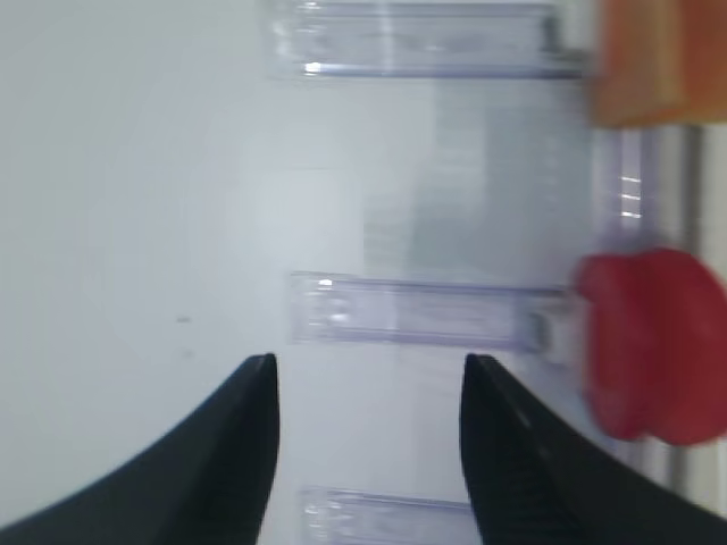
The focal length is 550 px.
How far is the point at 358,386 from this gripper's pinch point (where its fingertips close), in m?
0.20

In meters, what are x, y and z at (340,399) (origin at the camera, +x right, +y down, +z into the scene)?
(-0.014, 0.086, 0.314)

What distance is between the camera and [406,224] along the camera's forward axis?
29.6cm

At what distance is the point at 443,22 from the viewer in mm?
280

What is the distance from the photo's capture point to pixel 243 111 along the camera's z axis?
0.29 meters

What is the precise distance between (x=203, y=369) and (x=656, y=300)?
0.23 m

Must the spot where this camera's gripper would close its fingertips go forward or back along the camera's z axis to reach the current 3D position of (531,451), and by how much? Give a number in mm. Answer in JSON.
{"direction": "back", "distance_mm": 39}

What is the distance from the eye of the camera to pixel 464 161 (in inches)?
11.36

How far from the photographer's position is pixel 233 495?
3.08 inches

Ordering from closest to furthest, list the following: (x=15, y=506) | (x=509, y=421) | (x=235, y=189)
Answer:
(x=509, y=421) → (x=235, y=189) → (x=15, y=506)

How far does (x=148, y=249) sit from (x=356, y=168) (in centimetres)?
12.5

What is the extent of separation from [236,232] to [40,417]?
0.546ft

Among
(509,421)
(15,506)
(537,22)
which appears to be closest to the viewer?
(509,421)

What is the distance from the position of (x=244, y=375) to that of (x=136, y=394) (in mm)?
258

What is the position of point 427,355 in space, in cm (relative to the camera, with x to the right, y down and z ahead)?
(3.5, 6.0, 30.6)

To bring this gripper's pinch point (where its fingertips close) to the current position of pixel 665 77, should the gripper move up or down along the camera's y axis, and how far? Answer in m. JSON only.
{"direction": "up", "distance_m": 0.090}

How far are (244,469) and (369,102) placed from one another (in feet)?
0.76

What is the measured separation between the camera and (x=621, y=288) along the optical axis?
0.23 metres

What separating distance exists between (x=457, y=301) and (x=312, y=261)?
0.08 metres

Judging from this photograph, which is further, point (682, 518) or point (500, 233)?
point (500, 233)

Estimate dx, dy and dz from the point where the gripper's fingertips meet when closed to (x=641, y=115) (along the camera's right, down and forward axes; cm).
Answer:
(11.2, -8.2, 10.7)

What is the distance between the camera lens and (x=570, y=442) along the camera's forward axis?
8.5cm

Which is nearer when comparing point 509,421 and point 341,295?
point 509,421

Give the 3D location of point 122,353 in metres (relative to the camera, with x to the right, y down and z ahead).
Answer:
(-0.140, 0.061, 0.322)

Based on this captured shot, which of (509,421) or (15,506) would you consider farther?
(15,506)

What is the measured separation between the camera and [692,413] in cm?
22.8

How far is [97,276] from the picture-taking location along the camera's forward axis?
31.7 centimetres
